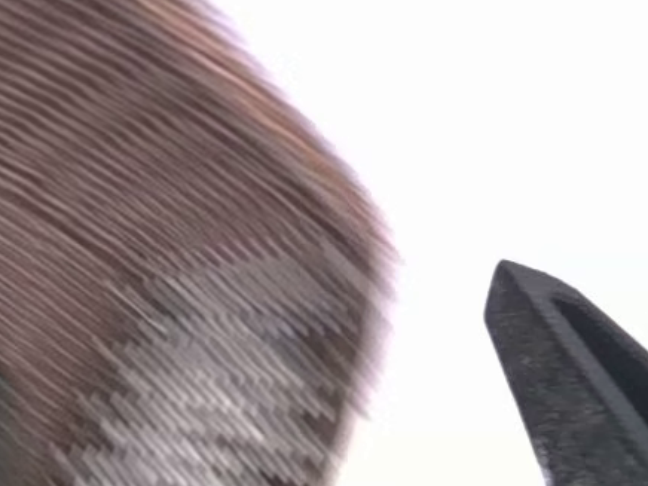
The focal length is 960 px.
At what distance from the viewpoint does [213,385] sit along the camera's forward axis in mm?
313

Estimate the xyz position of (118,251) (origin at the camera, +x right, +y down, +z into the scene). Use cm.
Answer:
(-7.0, 0.3, 32.0)

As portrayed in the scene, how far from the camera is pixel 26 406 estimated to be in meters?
0.312

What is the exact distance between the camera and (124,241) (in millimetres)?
319

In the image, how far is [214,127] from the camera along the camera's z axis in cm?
30.1

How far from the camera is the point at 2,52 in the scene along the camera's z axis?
0.281 metres

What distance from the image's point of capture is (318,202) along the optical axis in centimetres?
31.4

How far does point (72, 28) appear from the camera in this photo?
0.919 ft

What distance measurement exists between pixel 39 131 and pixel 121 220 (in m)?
0.041

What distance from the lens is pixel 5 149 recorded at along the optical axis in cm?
29.7

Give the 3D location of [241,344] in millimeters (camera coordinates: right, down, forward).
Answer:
(-28, 33, 318)

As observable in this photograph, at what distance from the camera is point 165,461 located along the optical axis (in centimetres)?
30.2

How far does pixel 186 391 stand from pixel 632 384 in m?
0.223

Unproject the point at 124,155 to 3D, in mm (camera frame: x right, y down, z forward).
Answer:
(-64, -28, 304)
